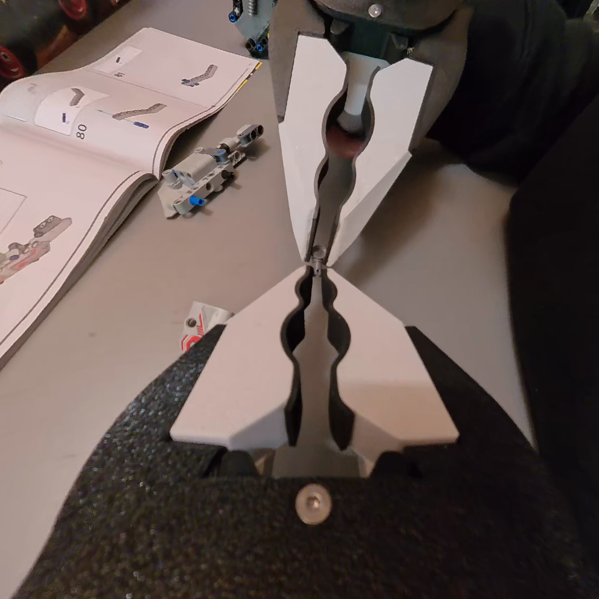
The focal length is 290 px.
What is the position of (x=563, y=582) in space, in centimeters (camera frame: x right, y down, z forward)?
(4.0, 4.3, 4.2)

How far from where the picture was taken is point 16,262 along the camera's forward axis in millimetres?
178

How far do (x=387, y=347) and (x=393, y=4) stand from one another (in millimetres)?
154

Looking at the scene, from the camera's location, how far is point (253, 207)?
218 millimetres

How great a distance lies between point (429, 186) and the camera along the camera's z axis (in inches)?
9.58

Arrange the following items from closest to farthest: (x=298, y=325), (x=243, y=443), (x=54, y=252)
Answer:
(x=243, y=443), (x=298, y=325), (x=54, y=252)

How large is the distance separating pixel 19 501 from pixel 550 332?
26.7 cm

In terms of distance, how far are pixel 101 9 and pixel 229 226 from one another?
0.304 m

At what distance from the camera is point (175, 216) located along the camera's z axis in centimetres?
20.9

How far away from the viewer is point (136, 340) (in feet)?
0.547

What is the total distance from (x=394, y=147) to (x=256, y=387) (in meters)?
0.123

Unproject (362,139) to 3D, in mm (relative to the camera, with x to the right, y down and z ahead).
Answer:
(43, -108, 198)

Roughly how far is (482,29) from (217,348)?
27.0cm

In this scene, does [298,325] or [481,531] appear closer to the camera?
[481,531]

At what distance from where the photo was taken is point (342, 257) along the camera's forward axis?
0.203 metres

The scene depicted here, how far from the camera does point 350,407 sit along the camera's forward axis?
2.74 inches

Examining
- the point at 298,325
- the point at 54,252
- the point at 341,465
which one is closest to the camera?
the point at 298,325

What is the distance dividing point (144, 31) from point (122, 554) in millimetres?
434

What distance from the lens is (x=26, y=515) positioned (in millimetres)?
129

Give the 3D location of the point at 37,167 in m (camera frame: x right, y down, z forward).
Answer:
(-0.167, -0.084, 0.200)

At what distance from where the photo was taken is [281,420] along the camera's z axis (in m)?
0.069

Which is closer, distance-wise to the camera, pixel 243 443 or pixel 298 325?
pixel 243 443

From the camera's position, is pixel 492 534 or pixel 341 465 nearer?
pixel 492 534
